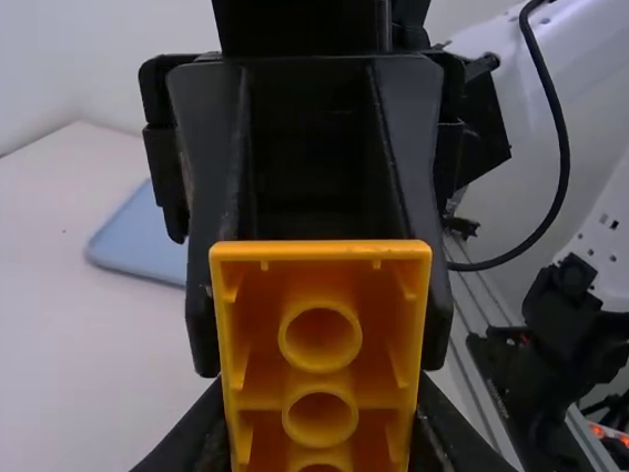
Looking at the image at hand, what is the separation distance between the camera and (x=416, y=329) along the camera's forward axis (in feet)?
0.22

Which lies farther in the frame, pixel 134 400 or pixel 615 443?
pixel 615 443

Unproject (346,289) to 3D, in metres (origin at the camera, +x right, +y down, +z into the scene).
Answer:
(0.005, 0.008, 0.069)

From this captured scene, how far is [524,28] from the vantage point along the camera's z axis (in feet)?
0.80

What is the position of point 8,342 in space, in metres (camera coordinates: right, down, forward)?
(-0.269, 0.093, 0.378)

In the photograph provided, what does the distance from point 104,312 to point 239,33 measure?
1.282 ft

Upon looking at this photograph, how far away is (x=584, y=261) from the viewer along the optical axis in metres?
0.38

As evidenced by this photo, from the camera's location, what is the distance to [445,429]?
0.210ft

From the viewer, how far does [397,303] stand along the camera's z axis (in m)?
0.07

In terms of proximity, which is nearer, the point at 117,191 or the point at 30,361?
the point at 30,361

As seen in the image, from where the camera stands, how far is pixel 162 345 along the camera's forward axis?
431 mm

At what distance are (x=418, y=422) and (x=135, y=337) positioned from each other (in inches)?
16.37

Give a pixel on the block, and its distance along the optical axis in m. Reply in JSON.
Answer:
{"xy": [320, 295], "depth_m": 0.066}

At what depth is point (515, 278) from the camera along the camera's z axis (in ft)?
2.99

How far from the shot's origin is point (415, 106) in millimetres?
104

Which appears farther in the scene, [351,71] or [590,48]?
[590,48]

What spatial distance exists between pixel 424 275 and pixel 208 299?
0.03 metres

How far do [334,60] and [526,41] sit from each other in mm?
181
